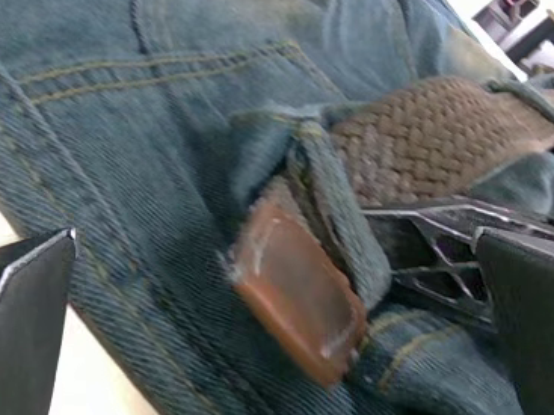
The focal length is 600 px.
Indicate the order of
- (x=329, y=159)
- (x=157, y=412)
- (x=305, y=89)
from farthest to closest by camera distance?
(x=305, y=89), (x=329, y=159), (x=157, y=412)

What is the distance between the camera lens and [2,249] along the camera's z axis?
8.1 centimetres

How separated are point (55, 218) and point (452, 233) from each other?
8.8 centimetres

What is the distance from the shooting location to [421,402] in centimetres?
11.4

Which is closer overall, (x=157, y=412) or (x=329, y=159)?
(x=157, y=412)

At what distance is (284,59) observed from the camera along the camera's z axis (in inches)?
8.01

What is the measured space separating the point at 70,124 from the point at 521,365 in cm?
9.2

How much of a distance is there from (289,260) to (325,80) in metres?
0.126

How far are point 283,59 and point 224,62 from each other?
37mm

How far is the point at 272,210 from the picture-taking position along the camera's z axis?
117mm

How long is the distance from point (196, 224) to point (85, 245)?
0.026 meters

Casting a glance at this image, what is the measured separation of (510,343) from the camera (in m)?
0.094

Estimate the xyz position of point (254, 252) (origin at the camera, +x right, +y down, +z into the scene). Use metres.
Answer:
(-0.004, 0.008, 0.107)

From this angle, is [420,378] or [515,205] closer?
[420,378]

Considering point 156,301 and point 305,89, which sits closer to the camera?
point 156,301

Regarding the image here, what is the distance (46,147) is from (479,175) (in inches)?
4.16

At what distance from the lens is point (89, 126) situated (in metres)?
0.120

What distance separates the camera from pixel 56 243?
0.086 meters

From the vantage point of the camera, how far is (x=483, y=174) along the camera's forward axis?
6.19 inches

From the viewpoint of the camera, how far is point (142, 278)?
0.110 m

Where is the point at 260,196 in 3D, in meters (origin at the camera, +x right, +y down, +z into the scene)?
(-0.004, -0.002, 0.128)

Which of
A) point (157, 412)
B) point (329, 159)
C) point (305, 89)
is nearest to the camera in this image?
point (157, 412)

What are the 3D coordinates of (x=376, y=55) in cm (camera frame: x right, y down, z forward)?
(4.5, -7.0, 27.8)
